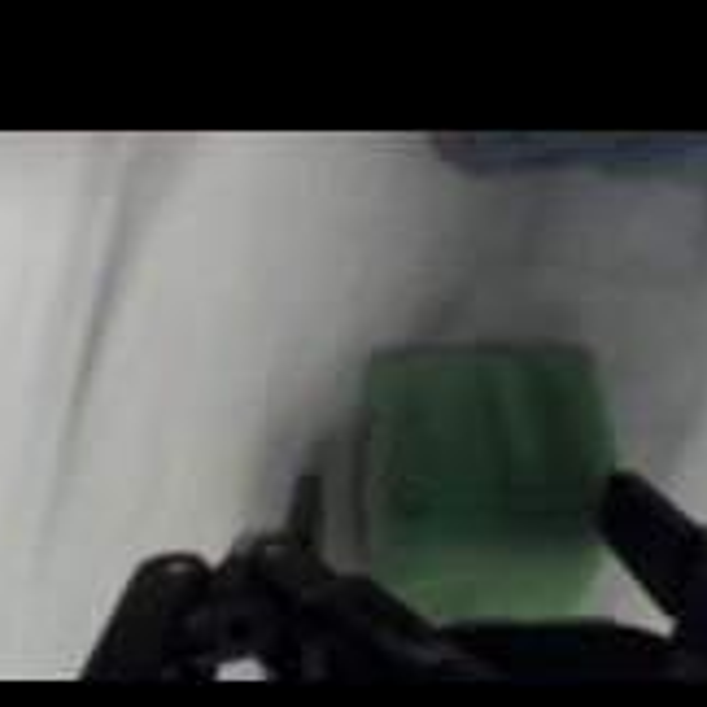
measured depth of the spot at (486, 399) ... 0.17m
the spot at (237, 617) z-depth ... 0.10m
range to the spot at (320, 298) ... 0.20m
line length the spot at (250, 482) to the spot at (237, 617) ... 0.11m
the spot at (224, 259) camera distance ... 0.20m
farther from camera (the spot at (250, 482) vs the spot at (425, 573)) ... The spot at (250, 482)
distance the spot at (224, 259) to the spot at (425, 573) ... 0.13m
